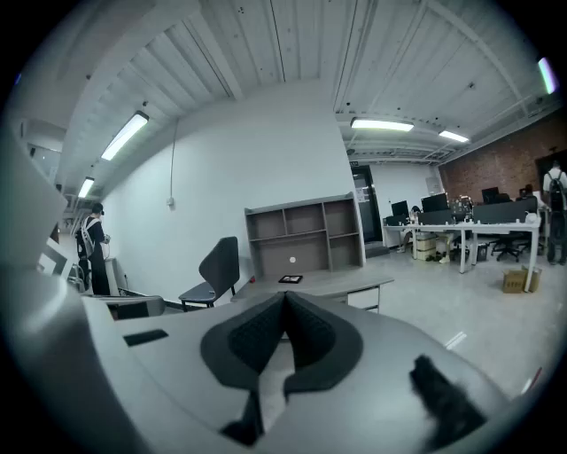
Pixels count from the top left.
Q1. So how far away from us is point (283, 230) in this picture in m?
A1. 1.15

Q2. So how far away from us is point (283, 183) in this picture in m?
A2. 1.16

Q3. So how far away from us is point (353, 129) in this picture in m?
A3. 2.25

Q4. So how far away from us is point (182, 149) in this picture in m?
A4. 1.27

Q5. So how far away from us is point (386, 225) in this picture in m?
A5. 3.56

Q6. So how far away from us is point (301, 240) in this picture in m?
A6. 1.13

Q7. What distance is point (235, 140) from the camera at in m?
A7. 1.21

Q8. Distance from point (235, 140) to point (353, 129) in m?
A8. 2.48

